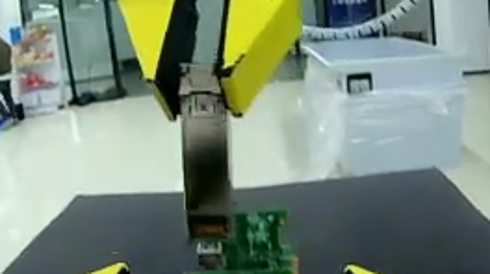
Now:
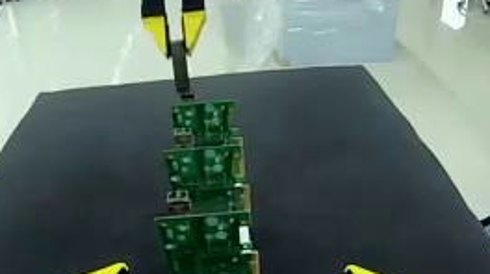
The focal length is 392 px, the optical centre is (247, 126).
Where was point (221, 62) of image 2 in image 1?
[282, 174]
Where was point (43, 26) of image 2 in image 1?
[105, 133]
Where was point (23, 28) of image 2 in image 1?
[85, 133]
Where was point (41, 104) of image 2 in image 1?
[79, 206]
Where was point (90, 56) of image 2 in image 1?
[149, 167]
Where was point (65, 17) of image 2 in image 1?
[127, 126]
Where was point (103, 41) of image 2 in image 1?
[163, 153]
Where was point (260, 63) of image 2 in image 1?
[324, 175]
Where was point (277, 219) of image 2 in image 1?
out of view
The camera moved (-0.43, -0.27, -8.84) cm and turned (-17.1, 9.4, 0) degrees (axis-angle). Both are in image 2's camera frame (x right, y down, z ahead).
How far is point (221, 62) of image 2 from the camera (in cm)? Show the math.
Same point in image 1: (282, 174)
Lens distortion: small
Without the rotation = (282, 174) rotated by (17.1, -9.4, 0) degrees = (217, 56)
Disparity in y = 56 - 62 = -6 px, too small to triangulate
Estimated depth ~ 271.9 cm
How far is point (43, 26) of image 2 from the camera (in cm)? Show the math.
Same point in image 1: (105, 133)
Lens distortion: too large to triangulate
Estimated depth ~ 379.1 cm
